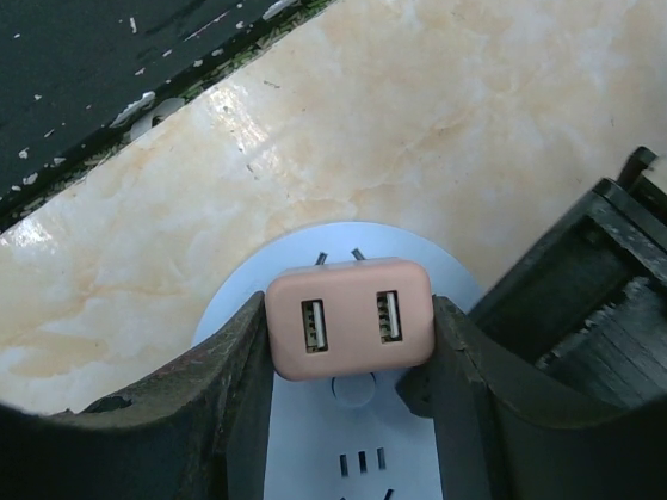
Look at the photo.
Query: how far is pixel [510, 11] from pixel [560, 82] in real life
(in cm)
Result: 3.7 centimetres
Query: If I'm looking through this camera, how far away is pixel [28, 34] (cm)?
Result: 17.3 centimetres
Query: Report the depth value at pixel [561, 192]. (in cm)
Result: 21.6 centimetres
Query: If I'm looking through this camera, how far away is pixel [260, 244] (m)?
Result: 0.195 metres
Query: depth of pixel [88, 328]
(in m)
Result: 0.186 metres
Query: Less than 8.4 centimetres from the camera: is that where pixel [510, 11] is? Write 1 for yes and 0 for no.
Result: 0
